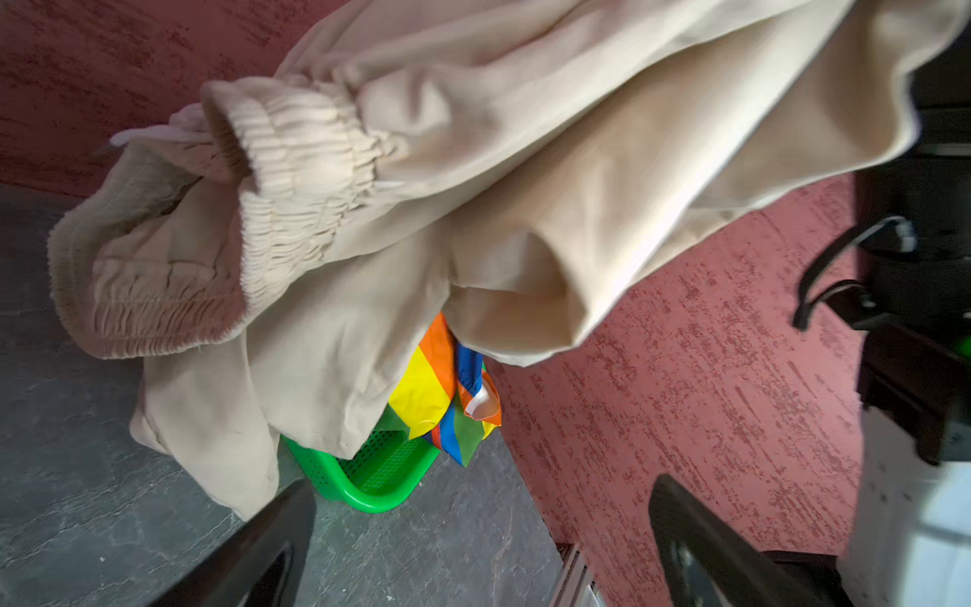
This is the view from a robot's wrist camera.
Measure the gap from the fingertips to the rainbow-striped shorts @ [436, 388]. Report lengths in cm. Tell me briefly.
35.4 cm.

